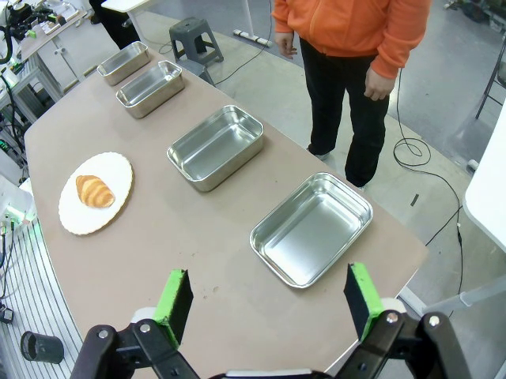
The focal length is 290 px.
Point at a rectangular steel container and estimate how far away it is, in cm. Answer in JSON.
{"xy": [311, 228], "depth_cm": 48.3}
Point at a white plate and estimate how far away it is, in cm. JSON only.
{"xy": [81, 219], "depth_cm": 57.3}
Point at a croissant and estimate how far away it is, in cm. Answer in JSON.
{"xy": [96, 195], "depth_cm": 56.1}
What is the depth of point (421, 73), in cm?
181.5
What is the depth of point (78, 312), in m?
0.469
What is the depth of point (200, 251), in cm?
49.6
